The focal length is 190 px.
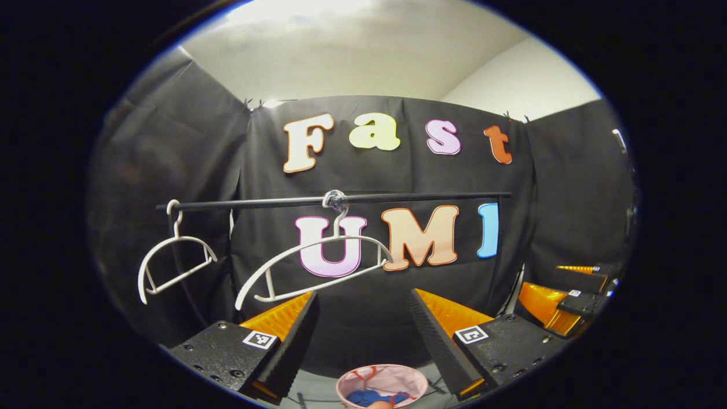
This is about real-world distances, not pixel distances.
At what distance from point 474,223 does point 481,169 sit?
31.0cm

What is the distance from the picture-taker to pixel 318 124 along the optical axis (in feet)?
2.790

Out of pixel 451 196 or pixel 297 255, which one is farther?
pixel 297 255

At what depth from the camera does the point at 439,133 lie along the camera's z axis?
83.3cm

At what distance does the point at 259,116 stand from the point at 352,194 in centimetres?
76.5

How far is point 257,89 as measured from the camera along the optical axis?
0.835 m

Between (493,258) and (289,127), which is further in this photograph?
(289,127)

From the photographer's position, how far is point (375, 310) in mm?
682

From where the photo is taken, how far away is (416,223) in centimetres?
74.9

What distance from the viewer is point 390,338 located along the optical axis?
2.123ft

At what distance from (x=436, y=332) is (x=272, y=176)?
93.0 cm

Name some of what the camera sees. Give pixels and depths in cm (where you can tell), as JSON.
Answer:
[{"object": "larger hanger", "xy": [315, 263]}, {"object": "small hanger", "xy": [175, 260]}, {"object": "pink hamper", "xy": [382, 386]}, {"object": "black rail", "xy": [396, 197], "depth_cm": 34.2}]

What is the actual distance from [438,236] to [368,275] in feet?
1.143

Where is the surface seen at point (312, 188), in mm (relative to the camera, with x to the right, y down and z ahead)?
(-228, -82, 809)

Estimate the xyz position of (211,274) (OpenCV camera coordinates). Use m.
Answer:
(-0.663, 0.343, 0.546)

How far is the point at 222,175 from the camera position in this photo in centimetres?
64.1

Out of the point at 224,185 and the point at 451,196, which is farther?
the point at 224,185

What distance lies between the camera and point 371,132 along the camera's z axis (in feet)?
2.728
